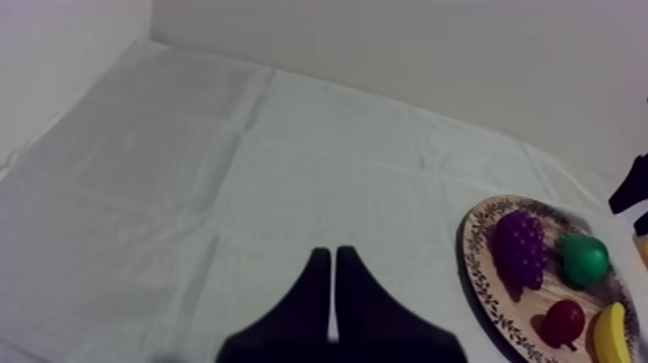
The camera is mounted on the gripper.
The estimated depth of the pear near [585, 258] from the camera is 399 mm.
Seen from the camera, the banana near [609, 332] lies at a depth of 323 mm.
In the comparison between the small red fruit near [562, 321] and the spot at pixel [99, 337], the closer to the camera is the spot at pixel [99, 337].
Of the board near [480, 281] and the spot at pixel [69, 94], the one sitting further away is the spot at pixel [69, 94].
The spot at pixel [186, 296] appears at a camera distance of 290 mm.
